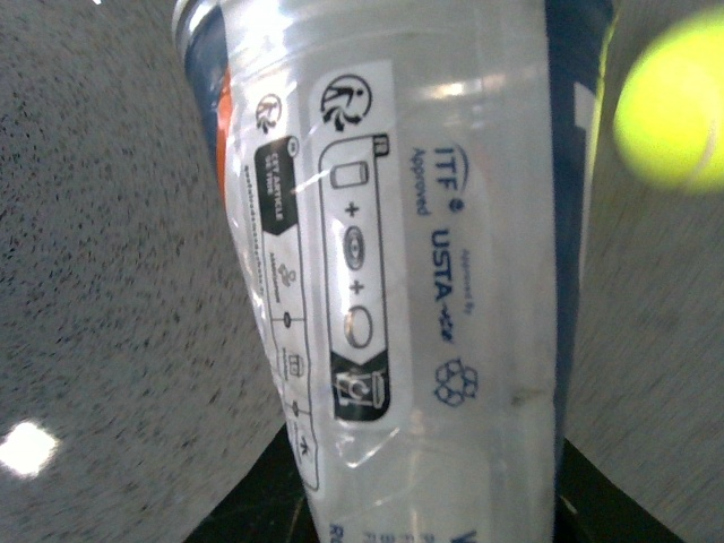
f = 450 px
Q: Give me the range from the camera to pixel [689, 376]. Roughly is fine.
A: 23 cm
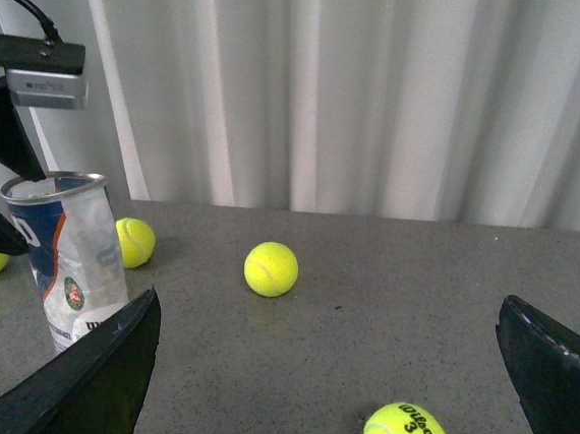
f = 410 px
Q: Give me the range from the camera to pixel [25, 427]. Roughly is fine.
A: 6 cm
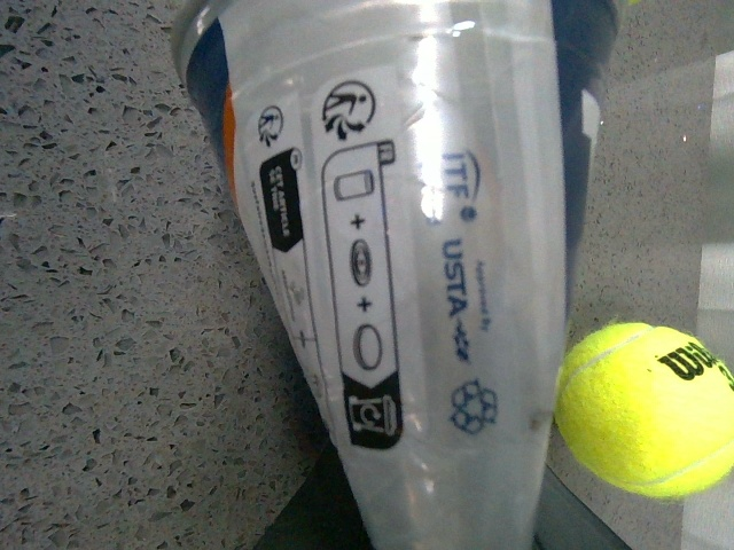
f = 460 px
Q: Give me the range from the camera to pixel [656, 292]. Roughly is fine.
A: 27 cm
